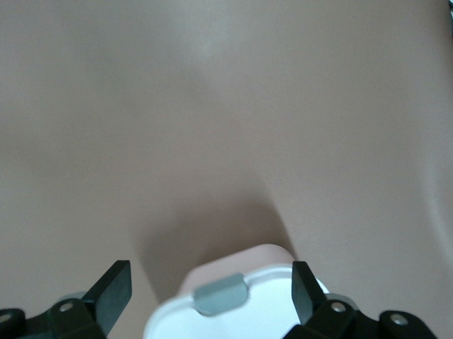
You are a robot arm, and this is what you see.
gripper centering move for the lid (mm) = right by 23, down by 108
